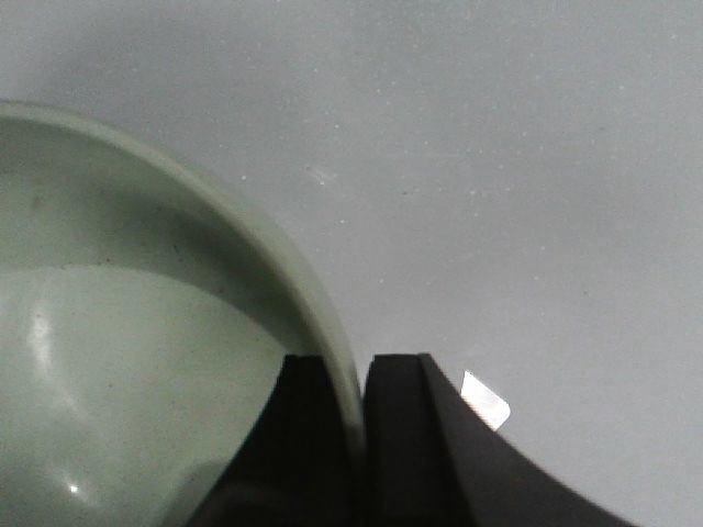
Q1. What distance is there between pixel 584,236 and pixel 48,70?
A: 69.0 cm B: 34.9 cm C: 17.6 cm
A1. C: 17.6 cm

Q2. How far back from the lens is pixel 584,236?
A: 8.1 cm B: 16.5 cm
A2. B: 16.5 cm

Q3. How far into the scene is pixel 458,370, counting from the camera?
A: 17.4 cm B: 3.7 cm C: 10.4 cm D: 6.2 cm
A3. A: 17.4 cm

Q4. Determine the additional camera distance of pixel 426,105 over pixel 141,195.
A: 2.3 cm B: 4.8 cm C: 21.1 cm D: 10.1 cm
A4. A: 2.3 cm

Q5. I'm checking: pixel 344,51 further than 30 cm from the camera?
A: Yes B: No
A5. B: No

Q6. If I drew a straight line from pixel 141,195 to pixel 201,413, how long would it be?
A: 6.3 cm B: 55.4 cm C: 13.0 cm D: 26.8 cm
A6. A: 6.3 cm

